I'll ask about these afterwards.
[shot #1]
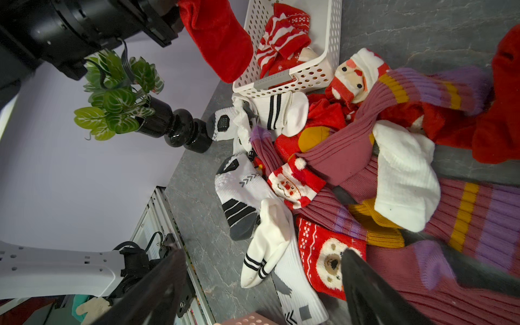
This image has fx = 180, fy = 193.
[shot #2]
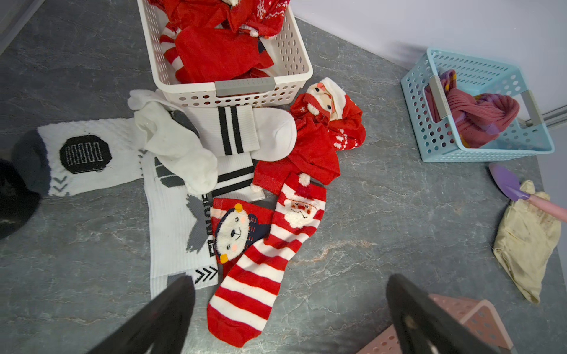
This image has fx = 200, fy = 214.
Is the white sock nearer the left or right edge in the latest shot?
left
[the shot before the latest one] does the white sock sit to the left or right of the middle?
right
